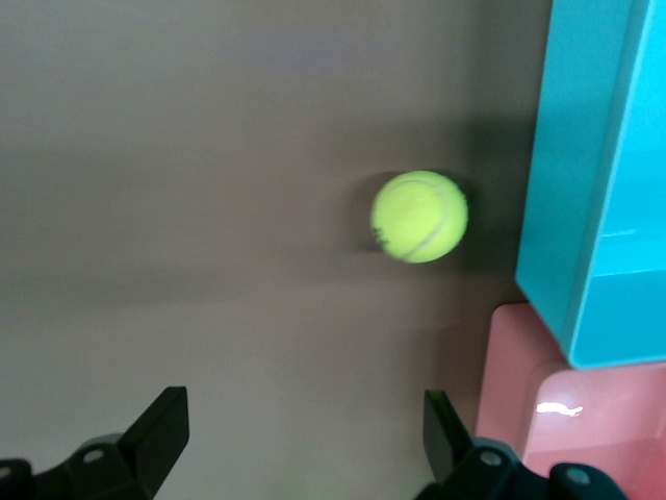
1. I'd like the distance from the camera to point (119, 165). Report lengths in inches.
11.6
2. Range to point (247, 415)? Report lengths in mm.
406
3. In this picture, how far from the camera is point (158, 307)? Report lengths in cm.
34.7
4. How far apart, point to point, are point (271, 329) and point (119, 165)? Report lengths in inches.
7.2
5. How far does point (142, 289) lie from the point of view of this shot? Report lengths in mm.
338
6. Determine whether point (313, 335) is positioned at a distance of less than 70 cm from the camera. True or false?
true
